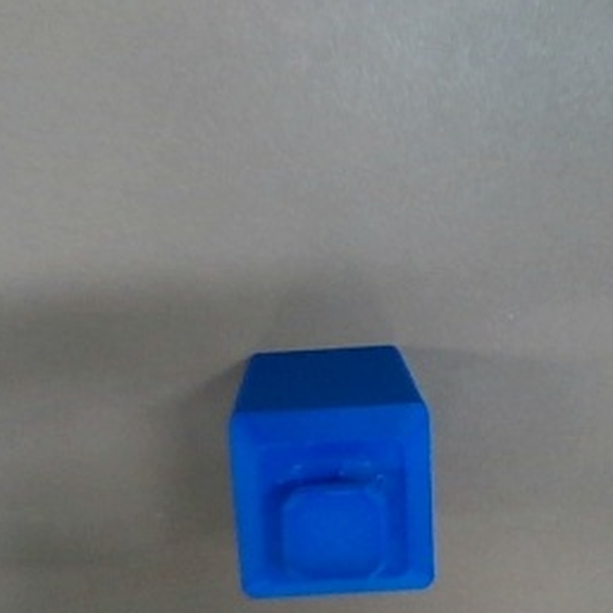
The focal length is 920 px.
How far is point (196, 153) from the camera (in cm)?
25.9
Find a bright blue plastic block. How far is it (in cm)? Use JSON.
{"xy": [330, 420], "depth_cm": 20.7}
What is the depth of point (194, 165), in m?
0.259
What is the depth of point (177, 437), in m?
0.275
